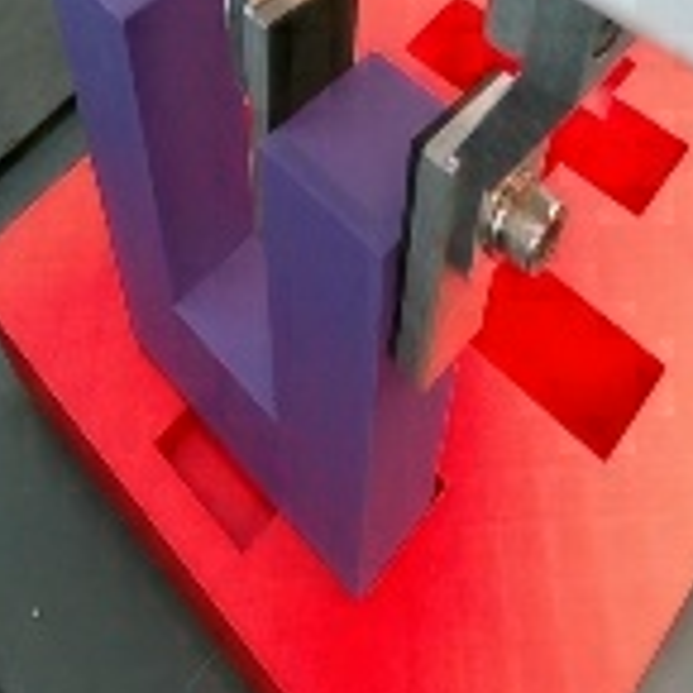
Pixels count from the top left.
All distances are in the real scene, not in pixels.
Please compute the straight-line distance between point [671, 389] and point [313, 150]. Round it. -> Approximately 0.14 metres.
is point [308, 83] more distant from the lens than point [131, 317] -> No.
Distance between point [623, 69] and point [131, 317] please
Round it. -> Approximately 0.20 metres.
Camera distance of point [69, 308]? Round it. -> Approximately 0.25 metres.
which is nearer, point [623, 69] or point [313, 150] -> Point [313, 150].
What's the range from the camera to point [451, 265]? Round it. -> Approximately 0.12 metres.
